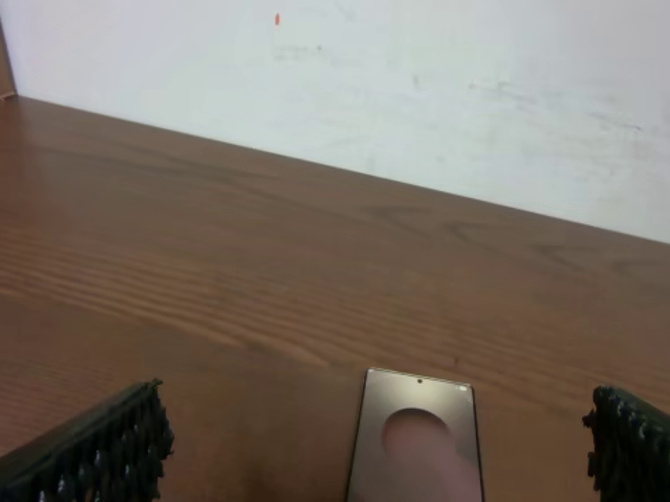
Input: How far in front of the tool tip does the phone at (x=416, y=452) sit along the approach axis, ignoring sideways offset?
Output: 11.9 centimetres
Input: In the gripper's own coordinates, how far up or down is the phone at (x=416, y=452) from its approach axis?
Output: 15.5 centimetres down
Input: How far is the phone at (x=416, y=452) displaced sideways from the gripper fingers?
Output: 1.6 centimetres to the right
